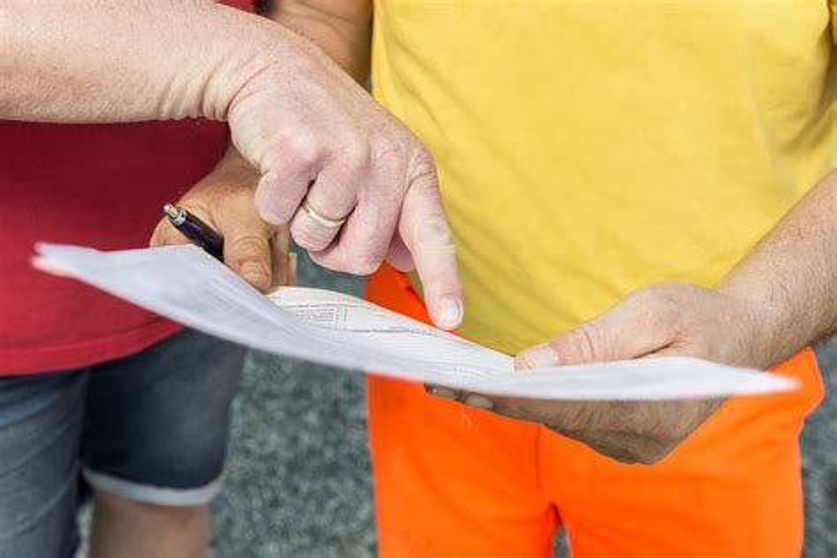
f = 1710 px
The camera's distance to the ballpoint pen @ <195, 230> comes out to 41 inches.
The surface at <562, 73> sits 43 inches from the camera.
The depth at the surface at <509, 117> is 44 inches.
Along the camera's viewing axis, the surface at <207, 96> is 39 inches out.
